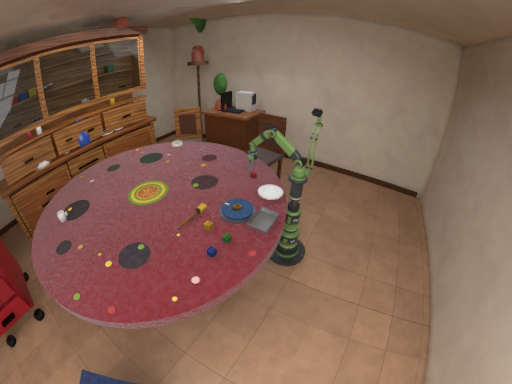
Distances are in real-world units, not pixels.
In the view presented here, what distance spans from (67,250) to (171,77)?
4778 millimetres

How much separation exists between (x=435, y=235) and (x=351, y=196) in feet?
4.78

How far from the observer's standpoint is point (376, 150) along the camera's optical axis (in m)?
3.43

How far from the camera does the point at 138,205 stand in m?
1.74

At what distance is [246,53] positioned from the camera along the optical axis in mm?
3686

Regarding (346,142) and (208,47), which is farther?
(208,47)

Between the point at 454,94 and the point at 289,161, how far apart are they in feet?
10.68

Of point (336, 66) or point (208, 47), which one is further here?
point (208, 47)

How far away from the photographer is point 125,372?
1167mm

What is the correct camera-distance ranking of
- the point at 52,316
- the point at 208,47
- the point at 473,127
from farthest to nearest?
the point at 208,47
the point at 473,127
the point at 52,316

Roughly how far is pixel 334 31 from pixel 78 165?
433.7 centimetres

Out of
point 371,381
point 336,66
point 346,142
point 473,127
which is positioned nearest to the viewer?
point 371,381

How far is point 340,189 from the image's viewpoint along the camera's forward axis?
11.428 ft

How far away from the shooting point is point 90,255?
1.24 metres

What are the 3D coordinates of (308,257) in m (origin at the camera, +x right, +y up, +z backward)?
(0.572, -0.713, -2.331)

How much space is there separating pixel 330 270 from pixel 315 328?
69.3 cm

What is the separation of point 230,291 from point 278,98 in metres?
3.58

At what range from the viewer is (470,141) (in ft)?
5.67

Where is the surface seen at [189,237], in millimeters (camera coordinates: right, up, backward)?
(-457, -313, -1478)

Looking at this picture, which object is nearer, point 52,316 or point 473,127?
point 52,316

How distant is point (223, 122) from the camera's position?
358.3cm

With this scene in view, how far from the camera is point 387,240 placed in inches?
99.09

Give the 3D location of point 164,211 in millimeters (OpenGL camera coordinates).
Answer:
(-733, -156, -1695)
